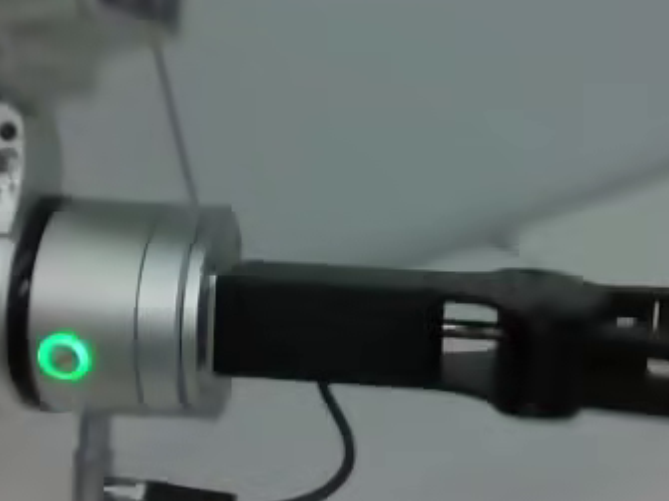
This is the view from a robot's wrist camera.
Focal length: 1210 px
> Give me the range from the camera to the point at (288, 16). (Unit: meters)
The point at (288, 16) sits about 0.734 m away.
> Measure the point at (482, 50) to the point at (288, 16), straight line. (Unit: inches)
Somewhere around 5.4 in.
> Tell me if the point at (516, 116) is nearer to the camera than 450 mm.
no
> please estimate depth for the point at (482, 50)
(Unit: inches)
Looks like 31.0 in.
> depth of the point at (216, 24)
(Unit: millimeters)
The camera is 721 mm from the point at (216, 24).
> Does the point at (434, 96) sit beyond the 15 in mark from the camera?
yes
